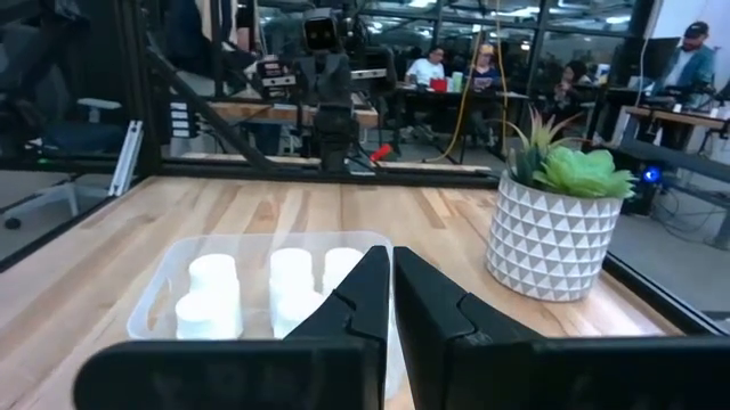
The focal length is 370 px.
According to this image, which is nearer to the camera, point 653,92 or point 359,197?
point 359,197

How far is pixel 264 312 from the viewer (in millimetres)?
369

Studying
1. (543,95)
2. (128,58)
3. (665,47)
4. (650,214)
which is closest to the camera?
(128,58)

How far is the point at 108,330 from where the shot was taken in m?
0.332

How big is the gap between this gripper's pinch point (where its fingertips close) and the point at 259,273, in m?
0.293

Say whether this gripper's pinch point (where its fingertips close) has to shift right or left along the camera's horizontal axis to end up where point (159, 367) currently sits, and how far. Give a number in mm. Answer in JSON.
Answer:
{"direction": "left", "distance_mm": 30}

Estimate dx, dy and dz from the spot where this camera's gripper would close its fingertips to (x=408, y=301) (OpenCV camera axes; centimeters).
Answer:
(0.0, 0.5, -2.1)

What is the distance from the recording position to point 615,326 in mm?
387

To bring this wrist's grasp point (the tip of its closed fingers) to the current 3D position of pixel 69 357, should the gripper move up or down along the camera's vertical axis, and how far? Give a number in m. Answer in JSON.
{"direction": "down", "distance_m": 0.108}

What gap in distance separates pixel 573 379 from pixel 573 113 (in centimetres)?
494.7

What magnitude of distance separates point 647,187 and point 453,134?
6.464 ft

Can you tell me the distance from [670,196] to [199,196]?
398.9 centimetres

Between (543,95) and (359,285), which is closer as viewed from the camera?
(359,285)

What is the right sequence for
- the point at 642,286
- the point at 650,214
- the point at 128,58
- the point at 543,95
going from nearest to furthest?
the point at 642,286, the point at 128,58, the point at 650,214, the point at 543,95

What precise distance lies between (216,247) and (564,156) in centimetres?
37.4

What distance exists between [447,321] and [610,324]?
1.387 ft

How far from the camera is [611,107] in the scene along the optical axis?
3860mm

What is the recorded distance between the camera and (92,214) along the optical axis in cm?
54.5

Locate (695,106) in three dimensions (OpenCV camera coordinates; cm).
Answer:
(291.1, -84.3, 322.3)

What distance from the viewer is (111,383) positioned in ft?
0.117

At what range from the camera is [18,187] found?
8.788ft

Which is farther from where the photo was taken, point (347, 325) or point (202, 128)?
point (202, 128)

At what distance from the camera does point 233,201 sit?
25.14 inches

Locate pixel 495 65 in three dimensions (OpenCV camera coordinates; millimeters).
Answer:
(1489, -1541, 4153)

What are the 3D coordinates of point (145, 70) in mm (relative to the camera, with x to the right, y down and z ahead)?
(-390, -238, 662)

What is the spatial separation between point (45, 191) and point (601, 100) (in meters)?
5.110

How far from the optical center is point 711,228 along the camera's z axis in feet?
9.505
